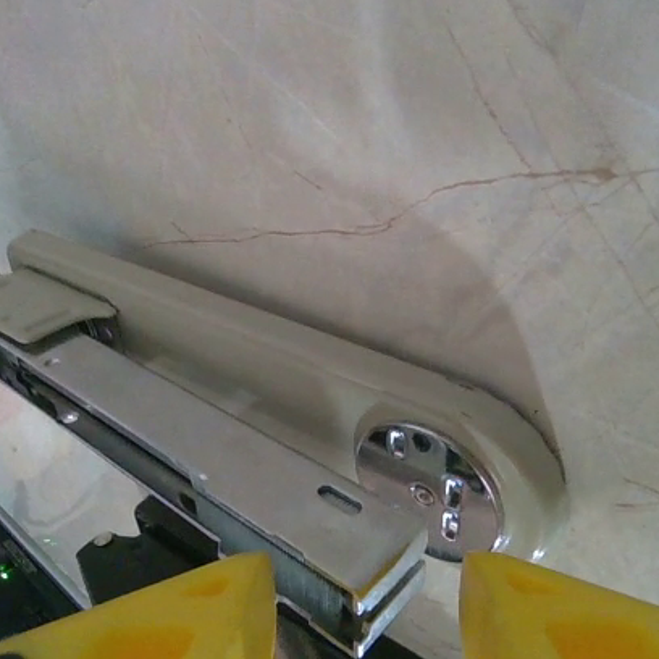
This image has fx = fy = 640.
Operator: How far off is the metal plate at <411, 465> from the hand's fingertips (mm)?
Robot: 21 mm
